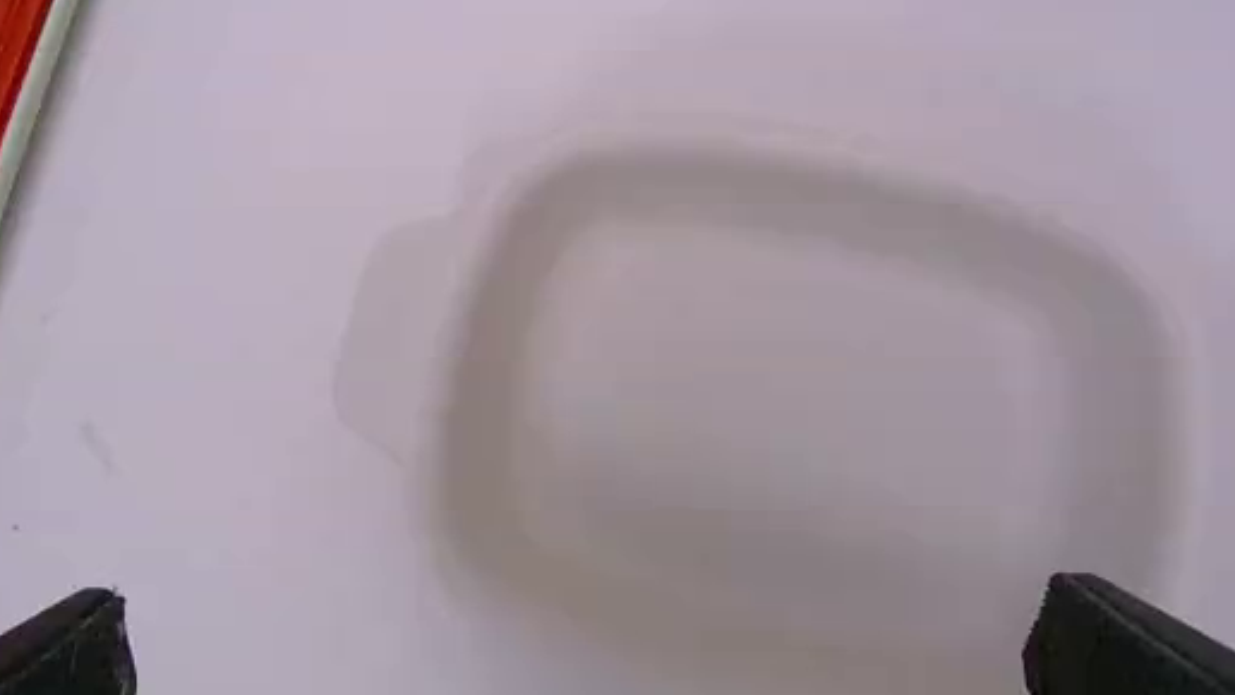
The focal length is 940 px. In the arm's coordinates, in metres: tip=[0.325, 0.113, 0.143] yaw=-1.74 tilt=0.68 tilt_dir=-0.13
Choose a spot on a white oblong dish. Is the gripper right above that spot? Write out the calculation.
White oblong dish: at (794, 401)
Where the gripper would land: (614, 554)
Offset right in the picture ≈ 0.053 m
Offset up in the picture ≈ 0.041 m
Picture right, in the arm's axes = (cos(yaw), sin(yaw)) = (cos(-1.74), sin(-1.74)) = (-0.168, -0.986)
Picture up, in the arm's axes = (-sin(yaw), cos(yaw)) = (0.986, -0.168)
Move = offset right * picture right + offset up * picture up = 0.053 * (-0.168, -0.986) + 0.041 * (0.986, -0.168) = (0.032, -0.059) m
Goal = tip + move = (0.325, 0.113) + (0.032, -0.059) = (0.357, 0.054) m
Length of the move = sqrt(0.032^2 + (-0.059)^2) = 0.067 m
Lined up (within 0.02 m)? 0.067 >= 0.02, so no
